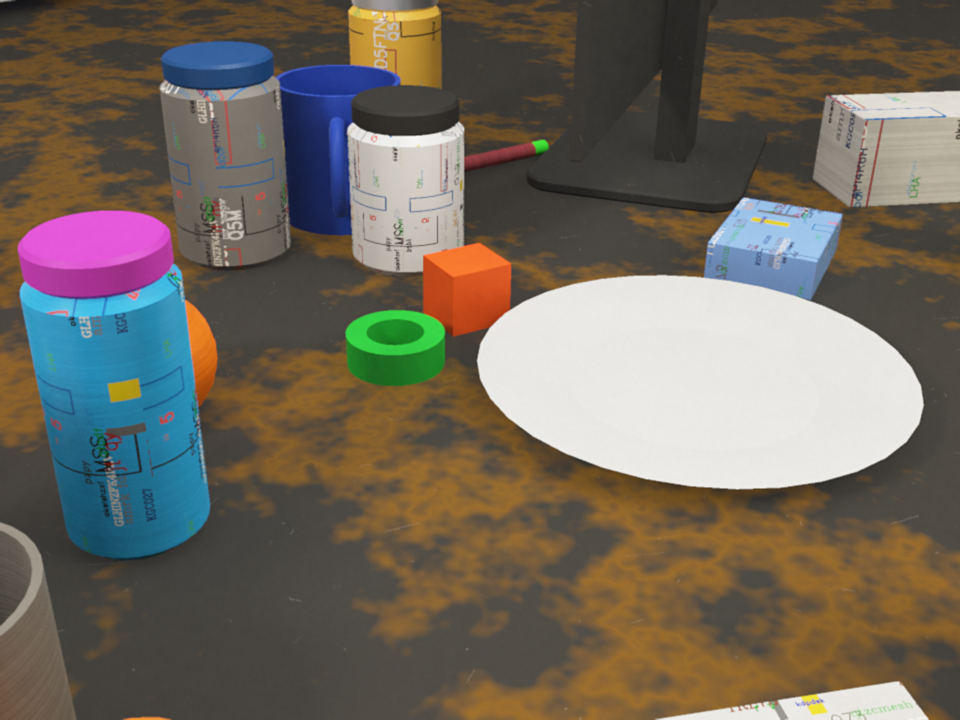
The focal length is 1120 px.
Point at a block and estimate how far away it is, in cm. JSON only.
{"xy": [466, 288], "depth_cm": 64.5}
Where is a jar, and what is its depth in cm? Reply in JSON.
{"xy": [116, 381], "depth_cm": 42.4}
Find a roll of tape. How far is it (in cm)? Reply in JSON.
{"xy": [395, 358], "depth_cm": 59.4}
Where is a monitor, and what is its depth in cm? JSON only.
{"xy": [629, 148], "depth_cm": 94.5}
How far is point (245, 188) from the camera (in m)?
0.70
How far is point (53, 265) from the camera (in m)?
0.40
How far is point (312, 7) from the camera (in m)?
1.50
